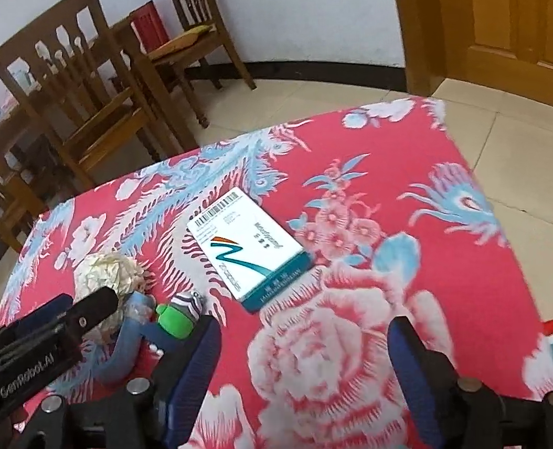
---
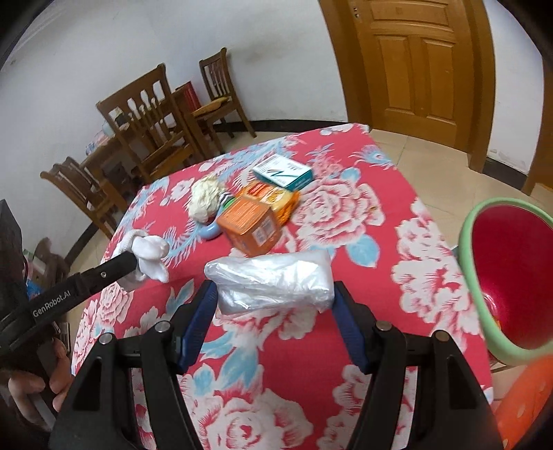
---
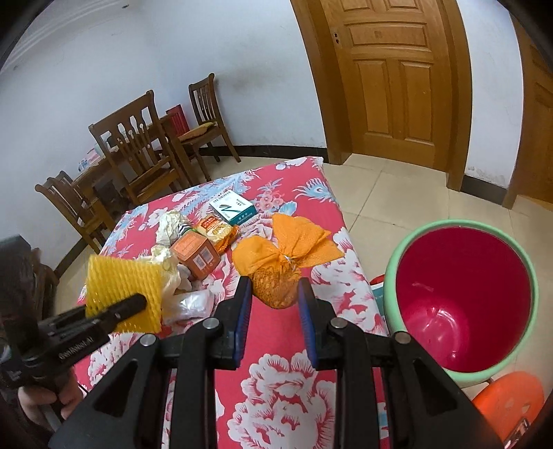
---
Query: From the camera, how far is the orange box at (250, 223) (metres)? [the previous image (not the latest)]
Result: 0.204 m.
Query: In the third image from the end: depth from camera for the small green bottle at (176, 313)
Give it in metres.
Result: 0.188 m.
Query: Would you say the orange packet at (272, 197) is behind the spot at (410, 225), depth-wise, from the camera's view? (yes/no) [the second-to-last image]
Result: Yes.
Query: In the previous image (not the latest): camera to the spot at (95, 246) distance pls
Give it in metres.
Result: 1.637 m.
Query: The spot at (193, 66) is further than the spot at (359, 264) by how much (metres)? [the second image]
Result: 1.384 m.
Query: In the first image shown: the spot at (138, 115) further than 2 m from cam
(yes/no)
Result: No.
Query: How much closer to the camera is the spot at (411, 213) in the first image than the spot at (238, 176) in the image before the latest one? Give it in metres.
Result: 0.160 m.
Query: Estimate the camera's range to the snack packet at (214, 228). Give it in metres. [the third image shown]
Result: 0.315 m.
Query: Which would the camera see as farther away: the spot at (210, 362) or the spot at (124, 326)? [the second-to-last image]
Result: The spot at (124, 326).
